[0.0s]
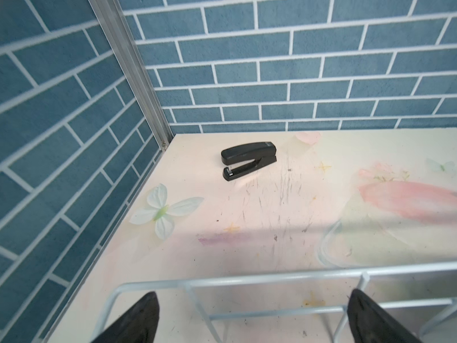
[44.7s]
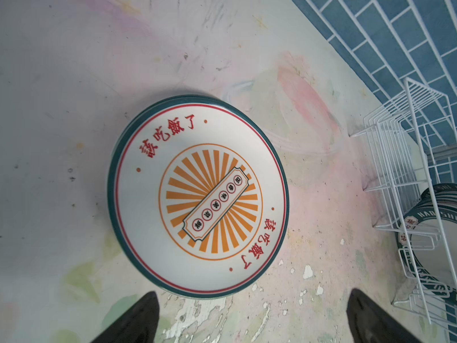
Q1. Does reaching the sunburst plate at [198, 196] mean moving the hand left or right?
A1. Left

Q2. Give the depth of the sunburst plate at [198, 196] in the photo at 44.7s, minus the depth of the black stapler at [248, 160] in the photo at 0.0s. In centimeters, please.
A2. -17.2 cm

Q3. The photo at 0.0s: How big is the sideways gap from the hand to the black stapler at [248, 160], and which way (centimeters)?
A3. Left: 0.2 cm

